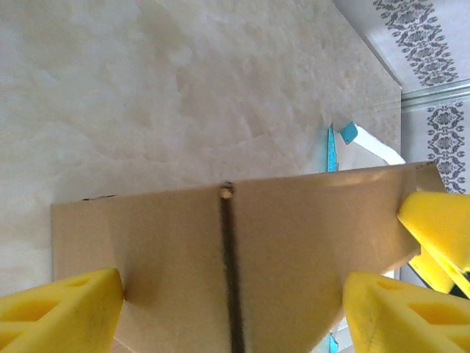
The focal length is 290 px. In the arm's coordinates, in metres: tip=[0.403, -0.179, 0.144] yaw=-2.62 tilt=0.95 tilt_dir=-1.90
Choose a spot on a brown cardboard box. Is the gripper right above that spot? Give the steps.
Brown cardboard box: pixel (307, 229)
Going straight down, the gripper lands at: (232, 284)
Offset right in the image ≈ 0.007 m
Offset up in the image ≈ 0.018 m
Image right, in the arm's axes = (cos(yaw), sin(yaw)) = (cos(-2.62), sin(-2.62)) = (-0.867, -0.498)
Image up, in the arm's axes = (-sin(yaw), cos(yaw)) = (0.498, -0.867)
Move = offset right * image right + offset up * image up = 0.007 * (-0.867, -0.498) + 0.018 * (0.498, -0.867) = (0.003, -0.019) m
New position = tip + move = (0.403, -0.179) + (0.003, -0.019) = (0.406, -0.198) m
Length of the move = sqrt(0.003^2 + (-0.019)^2) = 0.019 m
Lined up (within 0.02 m)? 0.019 < 0.02, so yes
